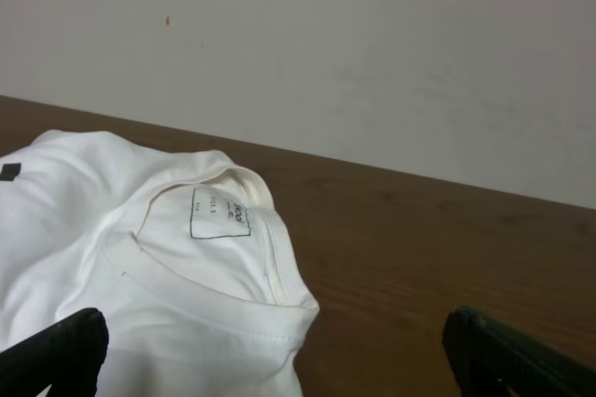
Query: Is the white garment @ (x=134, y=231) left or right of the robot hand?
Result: left
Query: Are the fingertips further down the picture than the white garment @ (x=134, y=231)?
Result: yes
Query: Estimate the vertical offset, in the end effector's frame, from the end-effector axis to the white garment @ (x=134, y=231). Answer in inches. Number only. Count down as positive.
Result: 1.8
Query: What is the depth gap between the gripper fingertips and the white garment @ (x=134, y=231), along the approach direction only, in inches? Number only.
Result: 4.8
